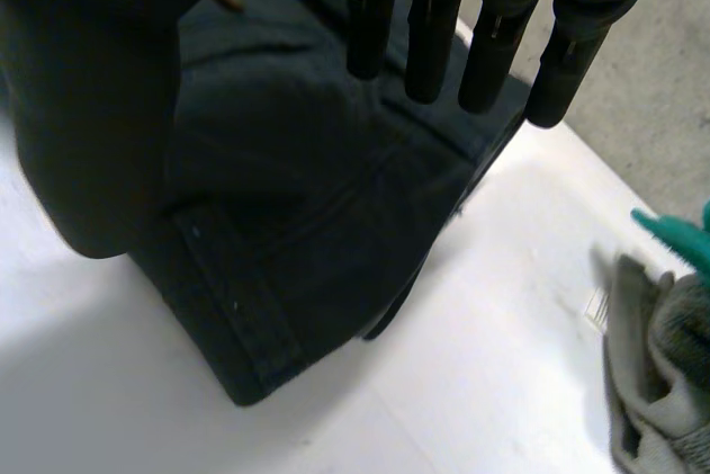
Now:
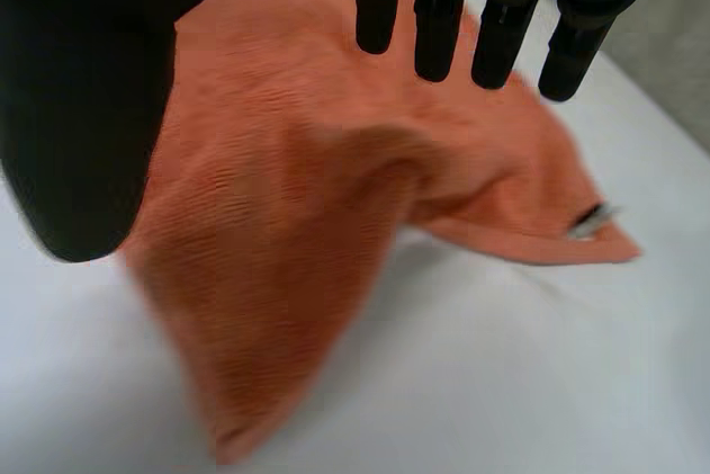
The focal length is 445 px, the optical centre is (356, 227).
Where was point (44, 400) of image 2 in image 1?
out of view
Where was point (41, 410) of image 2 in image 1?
out of view
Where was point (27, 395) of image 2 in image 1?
out of view
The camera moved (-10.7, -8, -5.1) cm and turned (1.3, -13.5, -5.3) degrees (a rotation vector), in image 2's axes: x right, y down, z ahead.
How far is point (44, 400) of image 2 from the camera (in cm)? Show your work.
In image 1: out of view, so can't triangulate
Depth ≈ 12.8 cm
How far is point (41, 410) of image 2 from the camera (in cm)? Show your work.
In image 1: out of view, so can't triangulate
Depth ≈ 12.6 cm
